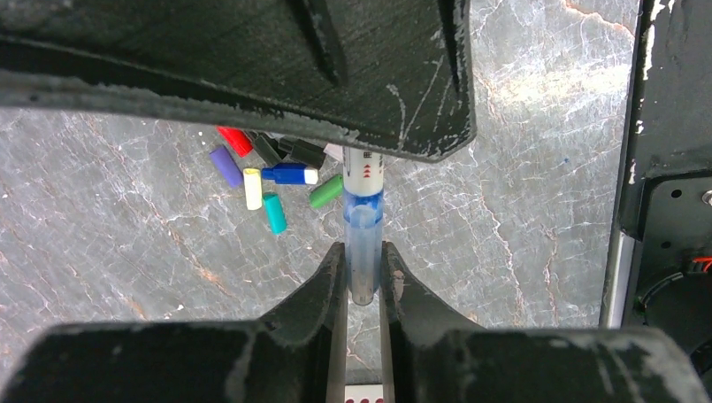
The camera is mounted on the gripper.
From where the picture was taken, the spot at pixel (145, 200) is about 32.4 centimetres away.
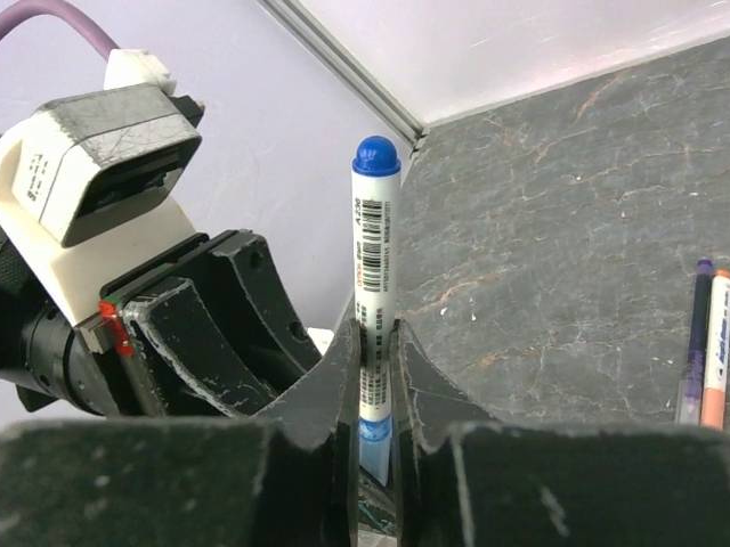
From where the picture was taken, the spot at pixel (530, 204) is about 54.8 centimetres away.
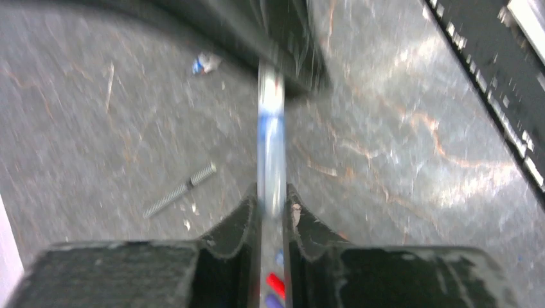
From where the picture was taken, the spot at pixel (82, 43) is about 40.4 centimetres away.
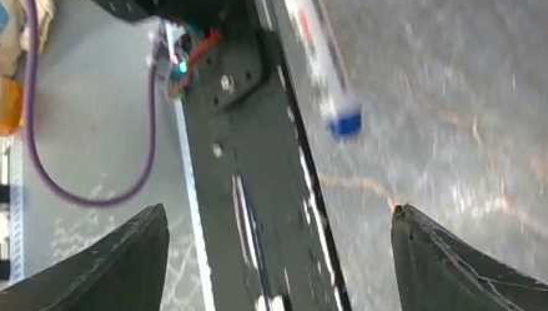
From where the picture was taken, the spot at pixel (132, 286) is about 11.3 centimetres away.
